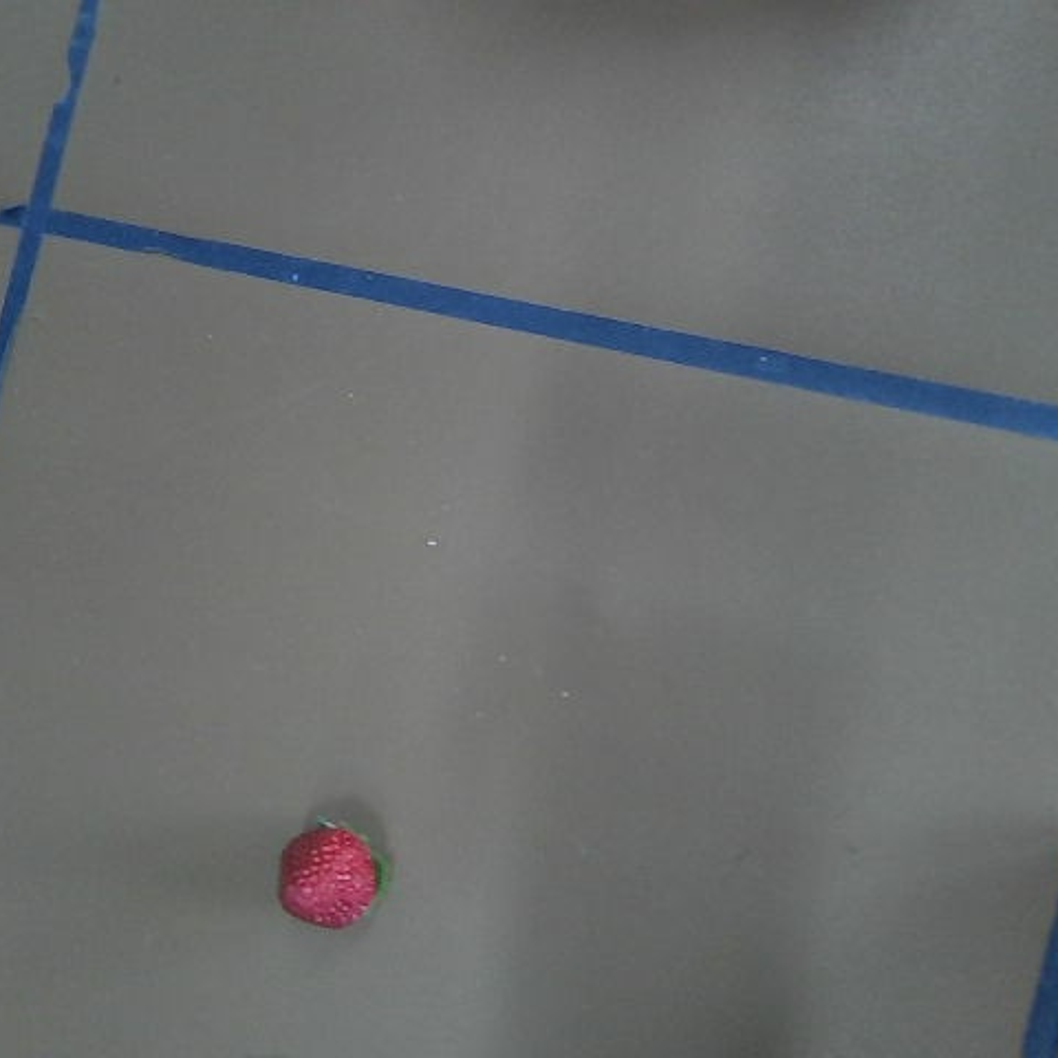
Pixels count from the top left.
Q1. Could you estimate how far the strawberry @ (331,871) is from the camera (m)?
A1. About 0.319 meters

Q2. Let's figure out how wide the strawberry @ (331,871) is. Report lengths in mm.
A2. About 32 millimeters

